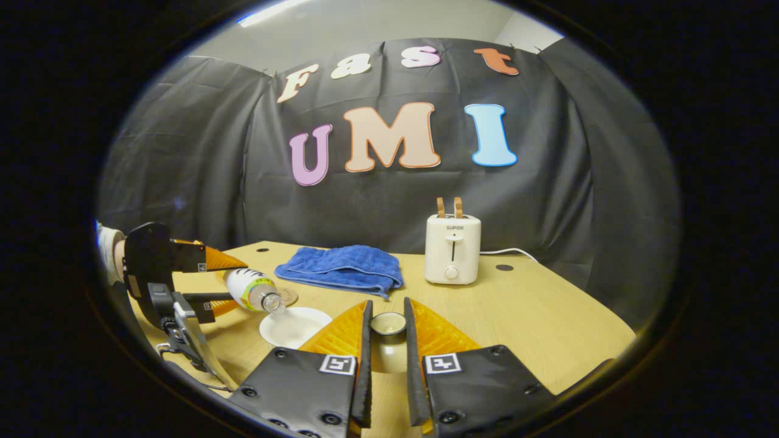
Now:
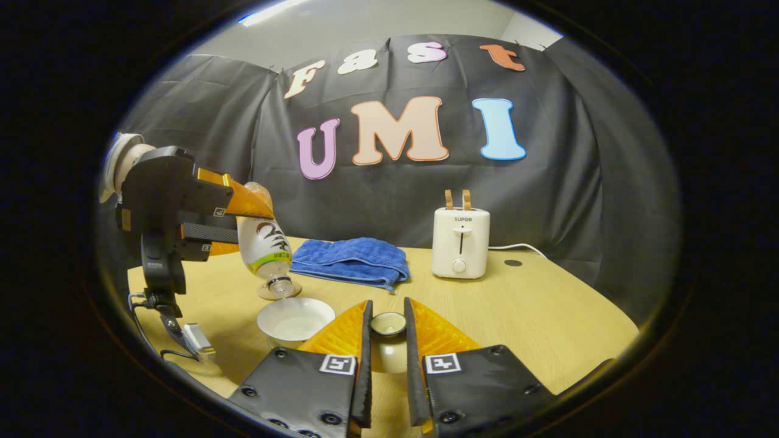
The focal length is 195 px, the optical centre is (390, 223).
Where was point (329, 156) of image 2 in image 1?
[322, 162]
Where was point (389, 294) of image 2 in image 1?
[383, 301]
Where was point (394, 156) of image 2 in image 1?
[386, 163]
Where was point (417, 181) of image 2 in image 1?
[409, 187]
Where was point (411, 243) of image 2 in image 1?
[403, 248]
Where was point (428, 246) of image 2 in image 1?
[421, 252]
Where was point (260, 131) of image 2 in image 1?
[253, 136]
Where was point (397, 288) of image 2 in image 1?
[391, 295]
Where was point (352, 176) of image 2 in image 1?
[345, 182]
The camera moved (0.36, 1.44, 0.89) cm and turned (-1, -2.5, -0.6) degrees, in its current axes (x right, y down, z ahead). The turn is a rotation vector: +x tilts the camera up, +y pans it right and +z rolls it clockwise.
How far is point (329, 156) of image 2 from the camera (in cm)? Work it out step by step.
Match in image 1: (322, 162)
Lens distortion: too large to triangulate
Estimated depth ≈ 84.8 cm
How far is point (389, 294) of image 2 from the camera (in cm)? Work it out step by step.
Match in image 1: (383, 301)
Lens distortion: too large to triangulate
Estimated depth ≈ 37.4 cm
